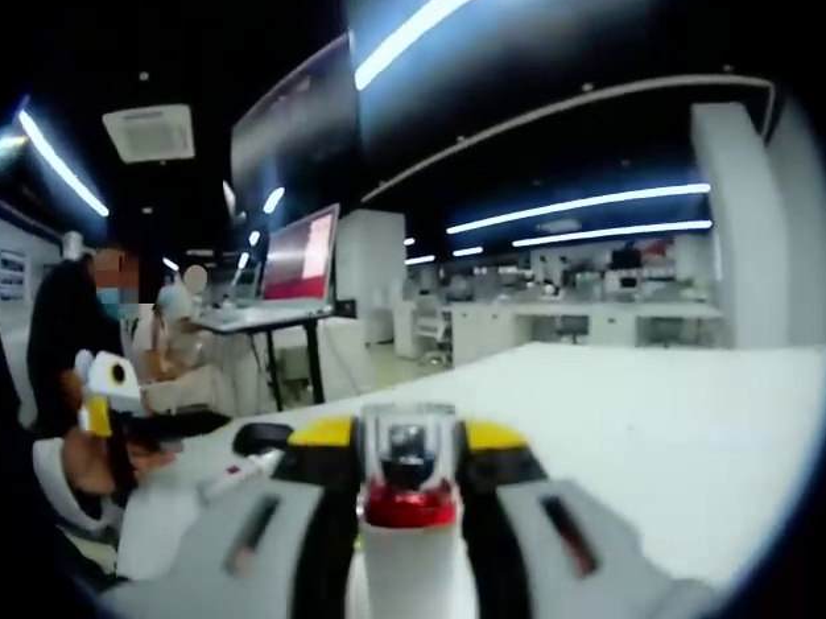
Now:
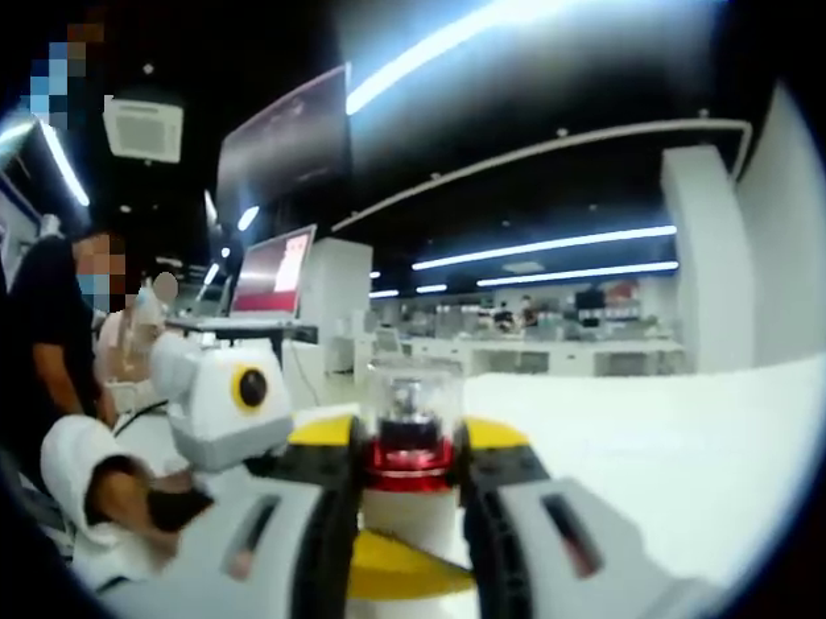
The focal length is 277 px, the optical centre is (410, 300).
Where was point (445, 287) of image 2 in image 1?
[481, 249]
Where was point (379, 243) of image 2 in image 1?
[410, 210]
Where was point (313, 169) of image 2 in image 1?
[329, 146]
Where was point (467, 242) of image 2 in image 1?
[500, 203]
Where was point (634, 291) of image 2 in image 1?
[669, 249]
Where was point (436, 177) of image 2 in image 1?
[461, 140]
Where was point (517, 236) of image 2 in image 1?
[549, 196]
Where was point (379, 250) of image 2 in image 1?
[411, 217]
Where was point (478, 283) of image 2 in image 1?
[513, 243]
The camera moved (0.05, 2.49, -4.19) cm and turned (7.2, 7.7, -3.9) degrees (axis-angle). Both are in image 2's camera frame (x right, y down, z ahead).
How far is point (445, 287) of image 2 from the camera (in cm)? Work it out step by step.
Same point in image 1: (481, 249)
Lens distortion: small
Without the rotation = (481, 249) rotated by (-7.2, -7.7, 3.9) degrees = (444, 289)
Disparity in y = 289 - 287 = 2 px, too small to triangulate
Estimated depth ≈ 524.1 cm
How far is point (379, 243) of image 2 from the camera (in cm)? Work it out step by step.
Same point in image 1: (410, 210)
Lens distortion: small
Without the rotation = (410, 210) rotated by (-7.2, -7.7, 3.9) degrees = (378, 246)
Disparity in y = 246 - 243 = 3 px, too small to triangulate
Estimated depth ≈ 566.6 cm
